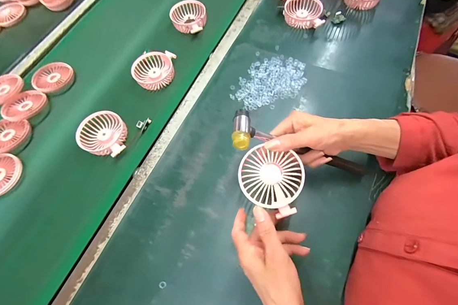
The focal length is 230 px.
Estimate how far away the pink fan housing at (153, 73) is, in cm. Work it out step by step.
Edges: (130, 70), (174, 70)
Actual size ≈ 10.0 cm
Apparent size = 174 - 130 = 44 px
Distance from the camera = focal length × actual size / apparent size = 230 × 10.0 / 44 = 52.3 cm
